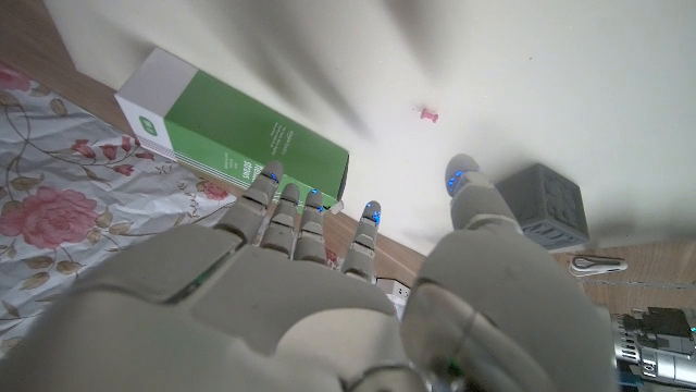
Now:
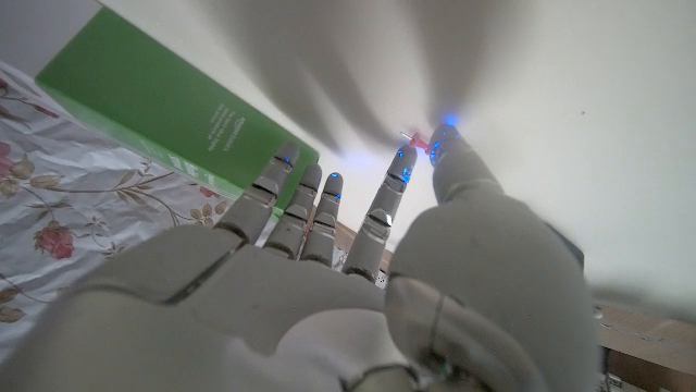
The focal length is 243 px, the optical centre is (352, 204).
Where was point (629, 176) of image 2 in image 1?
[579, 98]
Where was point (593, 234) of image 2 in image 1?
[577, 162]
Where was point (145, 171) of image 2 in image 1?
[193, 213]
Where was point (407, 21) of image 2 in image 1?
[408, 27]
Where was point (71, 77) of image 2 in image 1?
[184, 115]
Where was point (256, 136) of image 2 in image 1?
[302, 142]
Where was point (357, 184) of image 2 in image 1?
[380, 175]
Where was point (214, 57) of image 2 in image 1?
[273, 87]
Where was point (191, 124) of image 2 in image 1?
[258, 138]
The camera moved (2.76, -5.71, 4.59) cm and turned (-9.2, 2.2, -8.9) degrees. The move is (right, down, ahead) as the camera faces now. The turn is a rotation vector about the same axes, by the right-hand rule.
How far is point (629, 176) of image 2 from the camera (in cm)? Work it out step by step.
In image 1: (579, 98)
Lens distortion: small, but non-square pixels can throw off triangulation
Depth by eye ≈ 11.8 cm
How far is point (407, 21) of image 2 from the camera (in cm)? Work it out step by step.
In image 1: (408, 27)
Lens distortion: small, but non-square pixels can throw off triangulation
Depth by eye ≈ 9.6 cm
